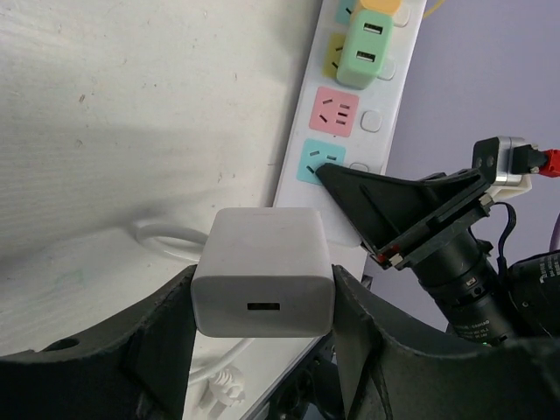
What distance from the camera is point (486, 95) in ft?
1.928

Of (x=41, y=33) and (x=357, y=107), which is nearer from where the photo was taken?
(x=41, y=33)

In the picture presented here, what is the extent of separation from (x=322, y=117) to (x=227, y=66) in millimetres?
92

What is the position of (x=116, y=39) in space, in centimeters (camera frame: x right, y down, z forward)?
(-7.4, -7.6, 14.8)

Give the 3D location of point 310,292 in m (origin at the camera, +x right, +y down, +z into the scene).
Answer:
(0.009, 0.028, 0.119)

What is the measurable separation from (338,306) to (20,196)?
0.128 meters

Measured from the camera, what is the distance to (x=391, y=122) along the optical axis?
27.2 cm

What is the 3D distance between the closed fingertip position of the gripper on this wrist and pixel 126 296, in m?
0.092

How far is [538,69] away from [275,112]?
528 mm

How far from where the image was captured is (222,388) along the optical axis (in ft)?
0.943

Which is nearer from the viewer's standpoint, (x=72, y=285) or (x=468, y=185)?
(x=72, y=285)

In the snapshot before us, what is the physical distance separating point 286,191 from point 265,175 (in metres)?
0.021

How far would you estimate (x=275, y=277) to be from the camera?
11.6 centimetres

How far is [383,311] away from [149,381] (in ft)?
0.203

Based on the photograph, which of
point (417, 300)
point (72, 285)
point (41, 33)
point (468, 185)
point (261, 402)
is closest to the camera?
point (41, 33)

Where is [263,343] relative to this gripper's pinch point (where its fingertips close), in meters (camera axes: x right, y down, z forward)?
(-0.015, 0.113, 0.211)

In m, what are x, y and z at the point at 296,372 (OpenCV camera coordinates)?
(0.014, 0.215, 0.458)

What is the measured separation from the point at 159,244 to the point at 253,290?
10.3 cm

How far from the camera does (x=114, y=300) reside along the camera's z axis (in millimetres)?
181

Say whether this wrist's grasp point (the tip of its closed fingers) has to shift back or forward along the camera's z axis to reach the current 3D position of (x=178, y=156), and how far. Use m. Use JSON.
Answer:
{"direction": "forward", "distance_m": 0.047}

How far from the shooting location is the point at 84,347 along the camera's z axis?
2.62 inches

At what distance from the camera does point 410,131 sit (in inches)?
25.76

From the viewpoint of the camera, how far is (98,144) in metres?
0.152

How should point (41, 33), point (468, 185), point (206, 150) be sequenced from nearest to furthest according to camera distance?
1. point (41, 33)
2. point (206, 150)
3. point (468, 185)

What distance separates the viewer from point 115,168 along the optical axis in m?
0.163

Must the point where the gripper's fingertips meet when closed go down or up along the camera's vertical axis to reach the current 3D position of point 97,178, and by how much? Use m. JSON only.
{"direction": "up", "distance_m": 0.040}

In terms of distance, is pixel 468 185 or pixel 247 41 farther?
pixel 468 185
